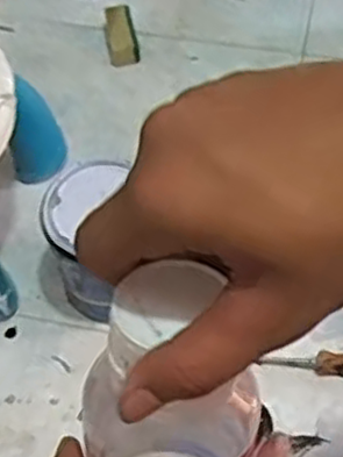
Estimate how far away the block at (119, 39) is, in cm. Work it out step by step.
Edges: (114, 5), (127, 66)
Real span ≈ 7.4 cm
Span in the image = sqrt((127 - 114)^2 + (66 - 5)^2) = 62 px
Focal length ≈ 800 px
Distance = focal length * real span / span in the image = 800 * 7.4 / 62 = 95.5 cm
